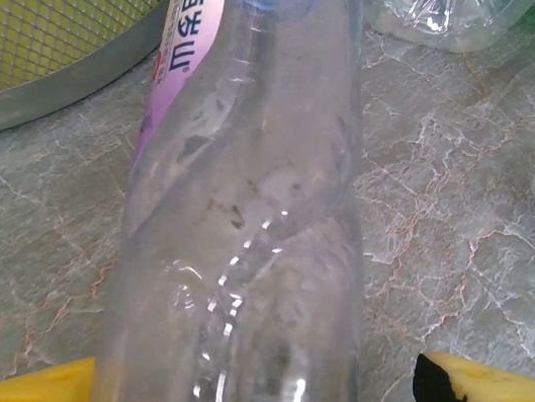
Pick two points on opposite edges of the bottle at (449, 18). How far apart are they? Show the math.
Actual span: about 5.5 cm
Edges: (366, 18), (519, 18)
Span in pixels = 519 - 366 = 153 px
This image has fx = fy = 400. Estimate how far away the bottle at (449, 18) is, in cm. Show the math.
Distance from the camera = focal length * actual span / span in pixels = 400 * 5.5 / 153 = 14.4 cm
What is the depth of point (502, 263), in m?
0.132
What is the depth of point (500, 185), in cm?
14.1
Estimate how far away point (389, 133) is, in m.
0.143
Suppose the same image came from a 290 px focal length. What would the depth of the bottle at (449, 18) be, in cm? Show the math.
Distance from the camera = focal length * actual span / span in pixels = 290 * 5.5 / 153 = 10.4 cm
